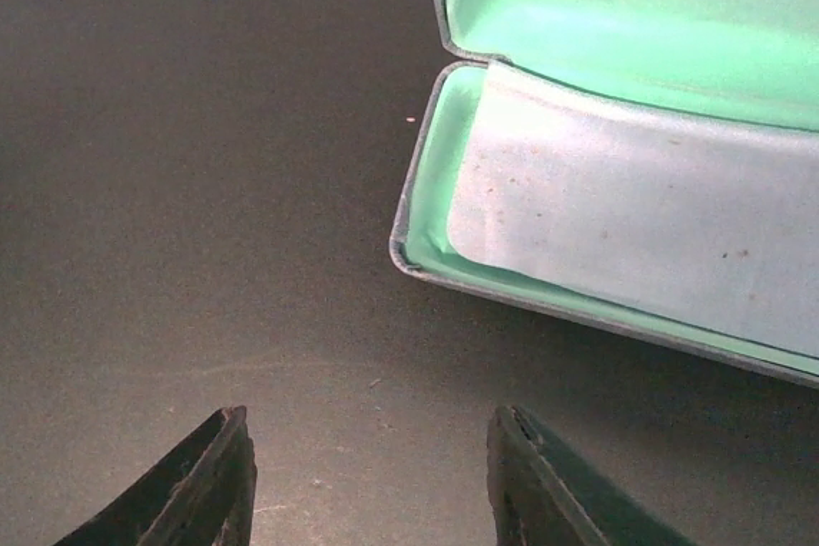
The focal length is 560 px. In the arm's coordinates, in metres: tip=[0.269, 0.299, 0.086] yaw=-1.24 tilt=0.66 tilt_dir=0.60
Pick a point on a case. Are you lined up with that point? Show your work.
Case: at (613, 174)
Going straight down, the gripper lands at: (421, 397)
Offset right in the picture ≈ 0.058 m
Offset up in the picture ≈ 0.065 m
Picture right, in the arm's axes = (cos(yaw), sin(yaw)) = (cos(-1.24), sin(-1.24)) = (0.325, -0.946)
Picture up, in the arm's axes = (-sin(yaw), cos(yaw)) = (0.946, 0.325)
Move = offset right * picture right + offset up * picture up = 0.058 * (0.325, -0.946) + 0.065 * (0.946, 0.325) = (0.080, -0.034) m
Target = tip + move = (0.269, 0.299) + (0.080, -0.034) = (0.349, 0.265) m
Length of the move = sqrt(0.080^2 + (-0.034)^2) = 0.087 m
Lined up (within 0.02 m)? 0.087 >= 0.02, so no
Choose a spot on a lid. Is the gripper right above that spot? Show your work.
Lid: at (667, 2)
Going straight down, the gripper lands at: (421, 397)
Offset right in the picture ≈ 0.061 m
Offset up in the picture ≈ 0.087 m
Picture right, in the arm's axes = (cos(yaw), sin(yaw)) = (cos(-1.24), sin(-1.24)) = (0.325, -0.946)
Picture up, in the arm's axes = (-sin(yaw), cos(yaw)) = (0.946, 0.325)
Move = offset right * picture right + offset up * picture up = 0.061 * (0.325, -0.946) + 0.087 * (0.946, 0.325) = (0.102, -0.029) m
Target = tip + move = (0.269, 0.299) + (0.102, -0.029) = (0.371, 0.270) m
Length of the move = sqrt(0.102^2 + (-0.029)^2) = 0.106 m
Lined up (within 0.02 m)? 0.106 >= 0.02, so no
